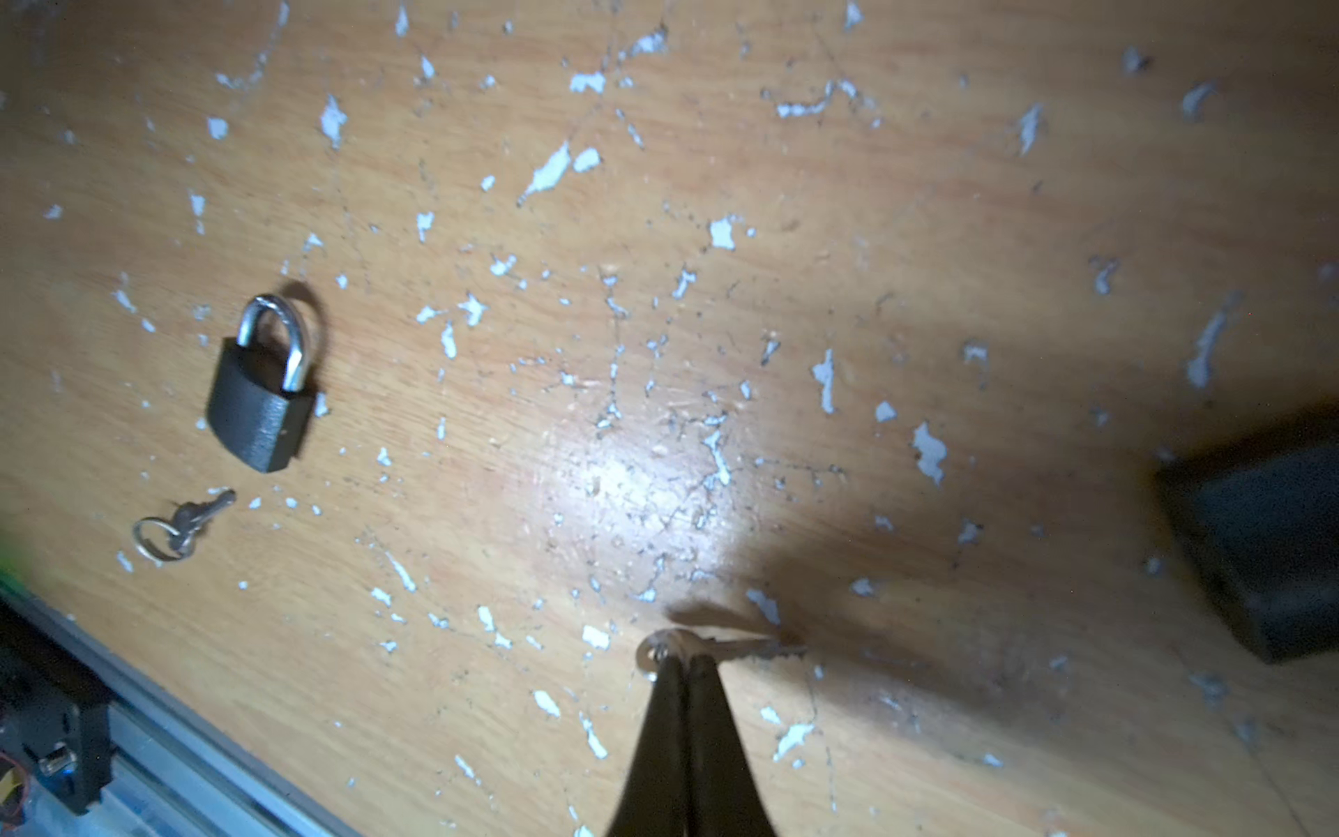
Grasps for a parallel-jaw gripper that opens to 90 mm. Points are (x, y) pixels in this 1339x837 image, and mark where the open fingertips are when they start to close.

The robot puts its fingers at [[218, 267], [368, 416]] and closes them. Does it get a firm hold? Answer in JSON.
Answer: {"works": true}

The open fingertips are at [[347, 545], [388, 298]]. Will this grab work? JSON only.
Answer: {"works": false, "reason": "misses"}

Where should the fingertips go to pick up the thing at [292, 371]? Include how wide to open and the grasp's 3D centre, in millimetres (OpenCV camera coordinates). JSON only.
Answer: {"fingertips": [[226, 322], [335, 427]], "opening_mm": 54, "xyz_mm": [-131, -12, 150]}

